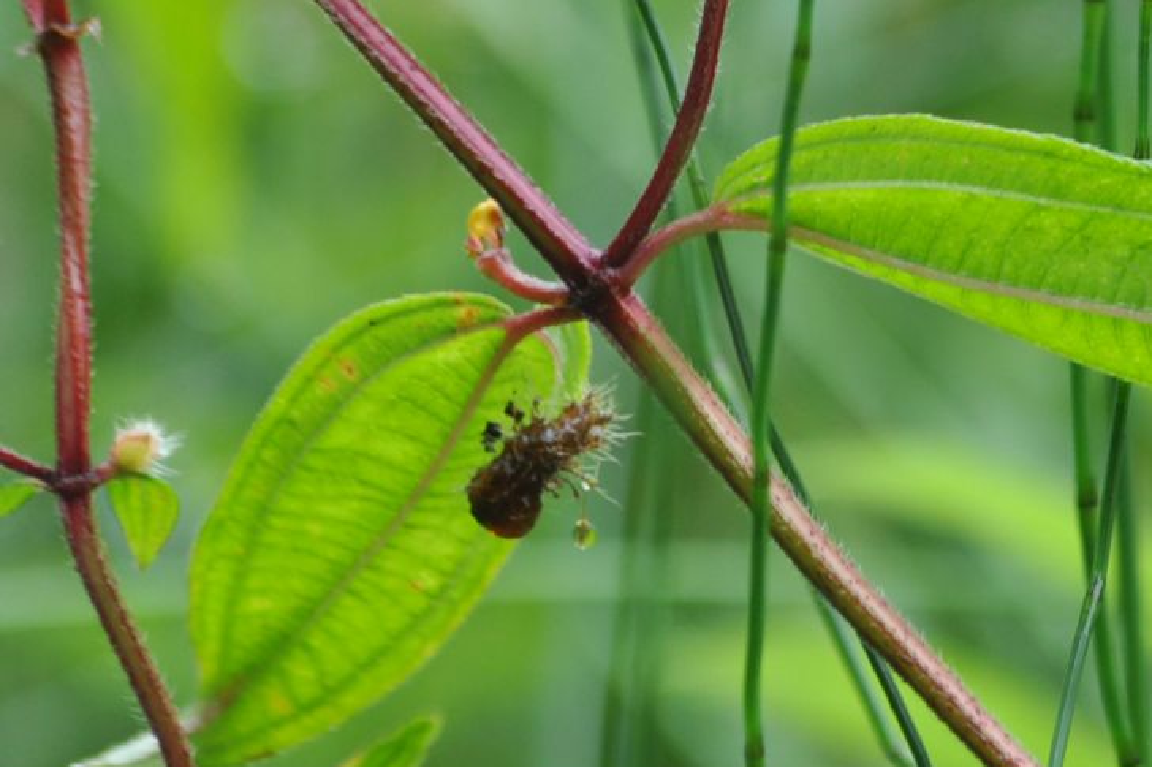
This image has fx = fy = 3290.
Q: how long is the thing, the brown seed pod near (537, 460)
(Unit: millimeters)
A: 15 millimeters
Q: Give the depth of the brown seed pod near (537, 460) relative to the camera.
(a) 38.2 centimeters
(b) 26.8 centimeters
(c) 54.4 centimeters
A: b
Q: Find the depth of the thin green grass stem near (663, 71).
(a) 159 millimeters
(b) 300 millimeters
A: b
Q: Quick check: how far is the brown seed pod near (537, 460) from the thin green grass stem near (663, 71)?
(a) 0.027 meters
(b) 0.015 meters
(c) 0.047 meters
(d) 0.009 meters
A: c
